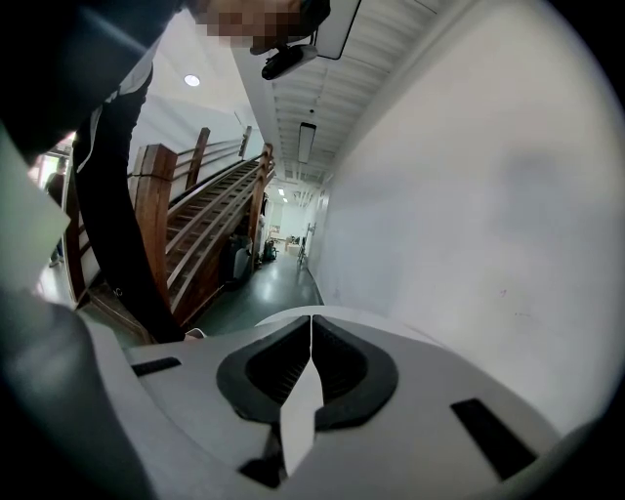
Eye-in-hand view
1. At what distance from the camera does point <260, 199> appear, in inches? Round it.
96 inches
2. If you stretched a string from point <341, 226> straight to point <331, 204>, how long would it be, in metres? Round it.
0.79 metres
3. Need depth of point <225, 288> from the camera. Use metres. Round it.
1.78 metres
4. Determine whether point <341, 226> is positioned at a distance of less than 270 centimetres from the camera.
yep
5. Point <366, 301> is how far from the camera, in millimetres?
906 millimetres
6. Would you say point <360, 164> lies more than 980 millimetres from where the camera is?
yep
